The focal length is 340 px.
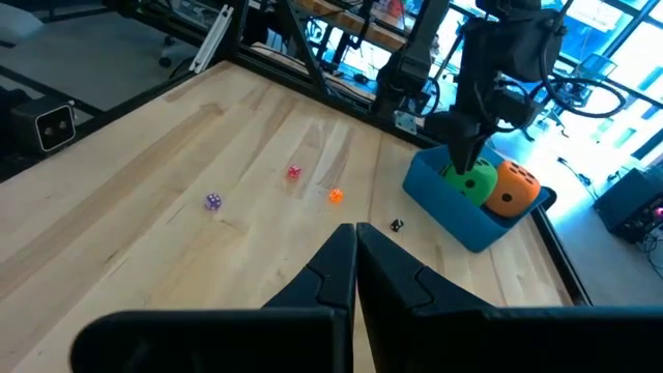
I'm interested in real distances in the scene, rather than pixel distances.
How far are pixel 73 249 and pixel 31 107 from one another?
6.29 inches

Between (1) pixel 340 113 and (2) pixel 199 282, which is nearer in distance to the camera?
(2) pixel 199 282

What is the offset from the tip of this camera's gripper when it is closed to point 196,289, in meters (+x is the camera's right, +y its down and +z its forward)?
(-0.135, 0.081, 0.207)

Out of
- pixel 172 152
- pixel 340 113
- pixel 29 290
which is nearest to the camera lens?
pixel 29 290

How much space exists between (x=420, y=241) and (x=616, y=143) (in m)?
4.88

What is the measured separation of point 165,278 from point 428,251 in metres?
0.34

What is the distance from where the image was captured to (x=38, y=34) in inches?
82.30

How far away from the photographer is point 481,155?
2.345 feet

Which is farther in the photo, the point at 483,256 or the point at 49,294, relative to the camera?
the point at 483,256

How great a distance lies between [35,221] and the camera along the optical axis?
30.7 centimetres

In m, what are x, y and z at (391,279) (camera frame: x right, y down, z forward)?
(0.013, 0.020, 0.071)

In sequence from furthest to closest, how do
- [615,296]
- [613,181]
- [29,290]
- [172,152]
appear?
1. [613,181]
2. [615,296]
3. [172,152]
4. [29,290]

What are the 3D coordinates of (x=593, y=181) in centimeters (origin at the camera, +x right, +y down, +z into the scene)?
(290.7, -2.1, 367.4)

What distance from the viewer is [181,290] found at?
31.0 centimetres

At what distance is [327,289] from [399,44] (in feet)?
5.71

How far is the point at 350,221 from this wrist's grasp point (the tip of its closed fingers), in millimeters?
365

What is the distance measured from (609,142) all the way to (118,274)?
17.244ft

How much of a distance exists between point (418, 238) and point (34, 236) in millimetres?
444

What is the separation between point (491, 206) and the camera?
639mm

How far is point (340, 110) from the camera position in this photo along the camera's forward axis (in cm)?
73.7

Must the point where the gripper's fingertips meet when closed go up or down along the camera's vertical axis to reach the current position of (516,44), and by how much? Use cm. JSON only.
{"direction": "up", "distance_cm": 17.5}

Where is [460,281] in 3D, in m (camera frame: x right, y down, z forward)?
(0.181, 0.134, 0.462)

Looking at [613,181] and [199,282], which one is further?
[613,181]

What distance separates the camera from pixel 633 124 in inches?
153.69

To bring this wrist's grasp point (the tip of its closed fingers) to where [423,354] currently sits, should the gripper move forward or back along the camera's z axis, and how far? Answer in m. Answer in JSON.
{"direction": "back", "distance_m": 0.053}

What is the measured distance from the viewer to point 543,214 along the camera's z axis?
67.8cm

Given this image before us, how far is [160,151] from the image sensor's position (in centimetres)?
43.6
